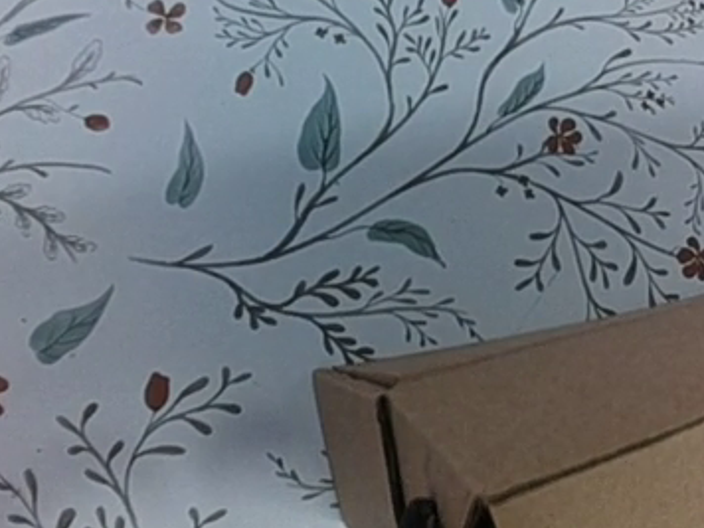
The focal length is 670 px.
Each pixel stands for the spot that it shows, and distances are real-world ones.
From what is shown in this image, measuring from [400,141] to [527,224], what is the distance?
0.172 feet

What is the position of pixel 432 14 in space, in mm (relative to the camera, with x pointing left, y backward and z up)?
(-28, -229, 89)

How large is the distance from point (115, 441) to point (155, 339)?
3.4cm

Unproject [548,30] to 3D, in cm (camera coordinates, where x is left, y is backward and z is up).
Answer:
(-7.4, -23.8, 8.9)

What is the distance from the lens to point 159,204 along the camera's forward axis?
203 mm

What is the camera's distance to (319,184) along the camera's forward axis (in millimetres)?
214

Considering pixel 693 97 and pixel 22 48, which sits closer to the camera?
pixel 22 48

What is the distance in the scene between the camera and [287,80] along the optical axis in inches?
8.48

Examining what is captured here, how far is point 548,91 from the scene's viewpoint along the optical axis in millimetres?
235

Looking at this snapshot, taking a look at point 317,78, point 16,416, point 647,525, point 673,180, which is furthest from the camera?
point 673,180

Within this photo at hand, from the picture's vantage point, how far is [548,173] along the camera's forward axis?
231 millimetres

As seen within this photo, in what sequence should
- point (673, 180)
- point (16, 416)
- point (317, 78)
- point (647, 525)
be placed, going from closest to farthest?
point (647, 525)
point (16, 416)
point (317, 78)
point (673, 180)

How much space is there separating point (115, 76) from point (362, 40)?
85mm

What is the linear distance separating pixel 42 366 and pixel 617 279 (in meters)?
0.196

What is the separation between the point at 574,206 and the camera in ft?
0.759

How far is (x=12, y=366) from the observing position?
0.618ft

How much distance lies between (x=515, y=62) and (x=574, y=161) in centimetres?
4.3

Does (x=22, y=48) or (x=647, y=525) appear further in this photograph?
(x=22, y=48)

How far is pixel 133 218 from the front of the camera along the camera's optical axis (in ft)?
0.659

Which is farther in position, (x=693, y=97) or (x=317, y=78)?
(x=693, y=97)

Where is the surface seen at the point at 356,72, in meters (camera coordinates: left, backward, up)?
(-0.001, -0.220, 0.064)

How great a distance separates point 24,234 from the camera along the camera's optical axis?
193 millimetres

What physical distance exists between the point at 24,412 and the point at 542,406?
156mm
